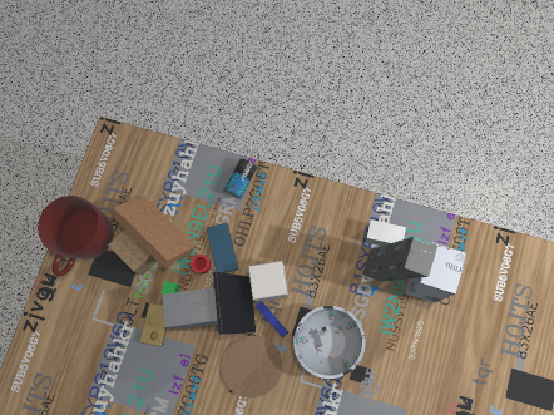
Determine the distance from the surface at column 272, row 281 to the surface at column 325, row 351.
approx. 0.146 meters

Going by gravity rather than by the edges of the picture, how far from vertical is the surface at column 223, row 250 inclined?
approx. 90 deg

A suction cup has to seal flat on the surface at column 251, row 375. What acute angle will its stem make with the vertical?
approx. 0 deg

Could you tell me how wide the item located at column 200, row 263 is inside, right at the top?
approx. 0.021 meters

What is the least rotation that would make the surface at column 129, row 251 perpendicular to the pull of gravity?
approx. 0 deg

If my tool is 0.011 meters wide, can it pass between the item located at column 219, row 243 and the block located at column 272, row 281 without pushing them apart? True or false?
true

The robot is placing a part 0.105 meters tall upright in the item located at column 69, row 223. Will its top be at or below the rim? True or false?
false

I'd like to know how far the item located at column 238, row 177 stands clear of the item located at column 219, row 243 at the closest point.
approx. 0.047 meters

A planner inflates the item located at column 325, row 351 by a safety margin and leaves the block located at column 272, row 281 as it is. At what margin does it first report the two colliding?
approx. 0.044 meters

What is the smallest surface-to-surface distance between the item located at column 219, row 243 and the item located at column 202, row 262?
approx. 0.006 meters

